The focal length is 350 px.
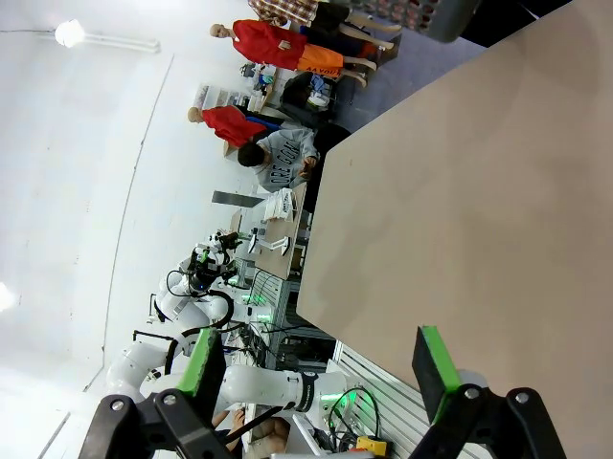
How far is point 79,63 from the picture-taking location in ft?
12.296

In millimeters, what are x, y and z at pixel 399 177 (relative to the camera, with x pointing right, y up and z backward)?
(198, 127, -724)

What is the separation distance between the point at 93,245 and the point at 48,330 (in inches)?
56.68

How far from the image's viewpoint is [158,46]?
4.108m

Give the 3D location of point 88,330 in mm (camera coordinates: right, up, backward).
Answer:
(-3002, -1294, -3964)

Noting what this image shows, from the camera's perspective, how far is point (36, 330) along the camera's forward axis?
3.662 m

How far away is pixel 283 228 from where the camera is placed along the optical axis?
2.275 m

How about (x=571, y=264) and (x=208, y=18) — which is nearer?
(x=571, y=264)

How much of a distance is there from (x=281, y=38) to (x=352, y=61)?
769 millimetres

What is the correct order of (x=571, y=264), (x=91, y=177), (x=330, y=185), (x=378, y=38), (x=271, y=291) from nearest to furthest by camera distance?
(x=571, y=264), (x=330, y=185), (x=271, y=291), (x=378, y=38), (x=91, y=177)

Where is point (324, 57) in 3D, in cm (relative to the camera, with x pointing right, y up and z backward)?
(15.8, 174.5, -308.6)

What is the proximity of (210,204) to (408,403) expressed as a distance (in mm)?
4183

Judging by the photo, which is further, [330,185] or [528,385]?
[330,185]

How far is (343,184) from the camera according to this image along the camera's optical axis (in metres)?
1.025

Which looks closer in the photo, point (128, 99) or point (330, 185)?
point (330, 185)

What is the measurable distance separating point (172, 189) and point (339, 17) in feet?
9.791

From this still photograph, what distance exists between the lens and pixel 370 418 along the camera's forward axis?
854 millimetres

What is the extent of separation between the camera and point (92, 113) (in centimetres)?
388.7

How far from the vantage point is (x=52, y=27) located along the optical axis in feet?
10.947

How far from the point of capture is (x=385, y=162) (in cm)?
79.8

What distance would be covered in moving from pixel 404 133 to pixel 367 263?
0.309m

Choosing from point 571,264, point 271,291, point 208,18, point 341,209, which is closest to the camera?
point 571,264

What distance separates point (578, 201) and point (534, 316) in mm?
147
